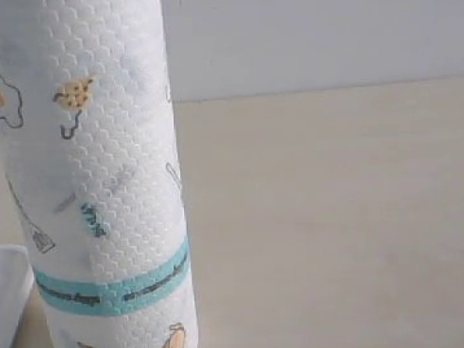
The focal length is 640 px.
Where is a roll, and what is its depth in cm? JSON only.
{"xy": [64, 27], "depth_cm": 23.7}
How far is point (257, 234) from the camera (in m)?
0.468
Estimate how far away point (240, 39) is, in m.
0.643
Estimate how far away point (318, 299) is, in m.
0.404
